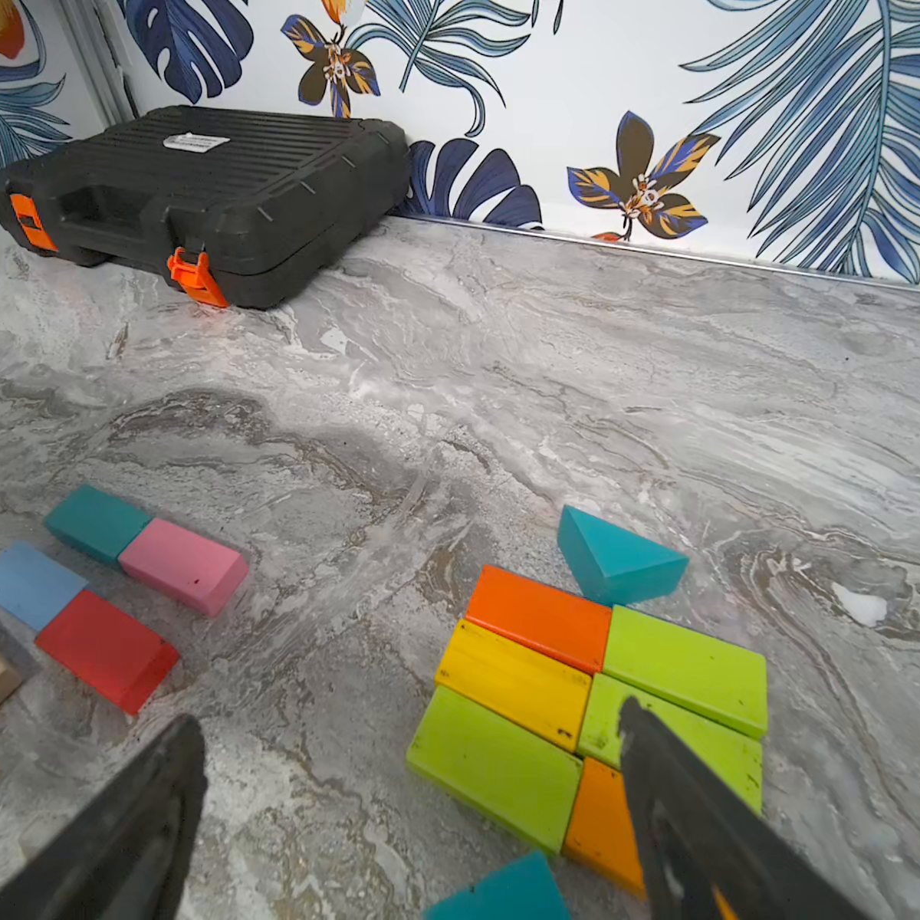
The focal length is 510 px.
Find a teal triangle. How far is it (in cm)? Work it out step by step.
Pixel: (620, 558)
Endpoints: (596, 603), (628, 531)
Apparent size = √((628 − 596)² + (603 − 531)²) = 79 px
Actual size ≈ 3.4 cm
Depth = focal length × actual size / apparent size = 510 × 3.4 / 79 = 21.9 cm
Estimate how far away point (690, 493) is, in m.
0.291
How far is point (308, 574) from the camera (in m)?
0.269
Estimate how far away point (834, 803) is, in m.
0.190
